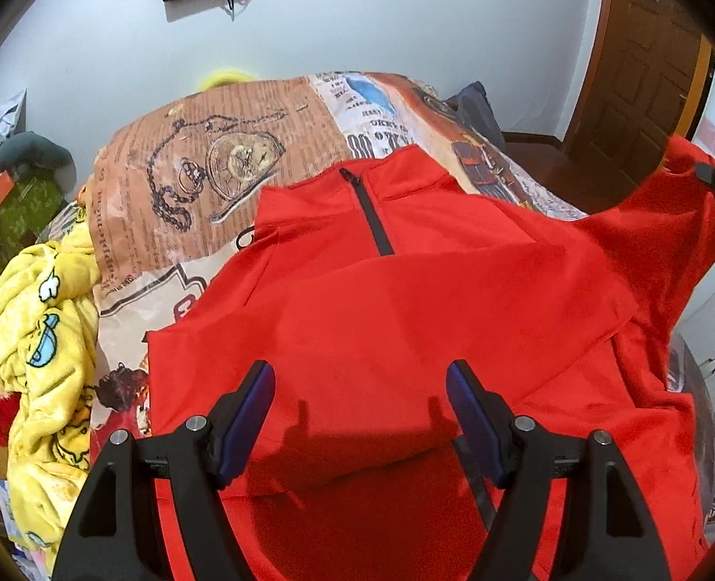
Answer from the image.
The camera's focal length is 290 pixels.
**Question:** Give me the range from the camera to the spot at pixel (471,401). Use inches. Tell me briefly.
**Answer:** The spot at pixel (471,401) is at a depth of 3.4 inches.

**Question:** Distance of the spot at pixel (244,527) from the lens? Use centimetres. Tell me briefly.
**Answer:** The spot at pixel (244,527) is at a depth of 12.5 centimetres.

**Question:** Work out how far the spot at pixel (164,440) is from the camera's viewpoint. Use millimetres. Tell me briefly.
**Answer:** The spot at pixel (164,440) sits 64 millimetres from the camera.

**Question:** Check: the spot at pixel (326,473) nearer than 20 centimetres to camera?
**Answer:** Yes.

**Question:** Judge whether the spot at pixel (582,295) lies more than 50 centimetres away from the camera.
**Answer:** No.

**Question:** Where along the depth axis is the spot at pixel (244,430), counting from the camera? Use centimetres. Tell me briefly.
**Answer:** Along the camera's viewing axis, the spot at pixel (244,430) is 7.9 centimetres out.

